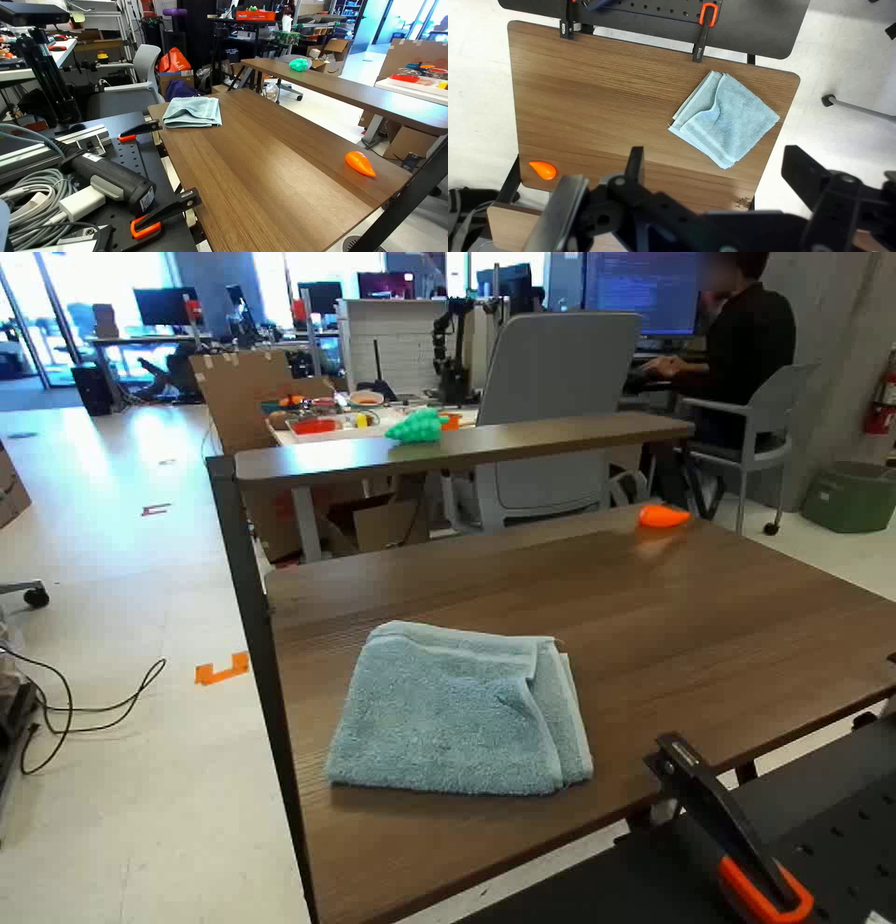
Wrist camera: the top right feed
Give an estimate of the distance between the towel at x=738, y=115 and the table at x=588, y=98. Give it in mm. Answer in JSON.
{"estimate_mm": 342}
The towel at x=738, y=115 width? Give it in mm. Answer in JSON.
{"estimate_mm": 183}
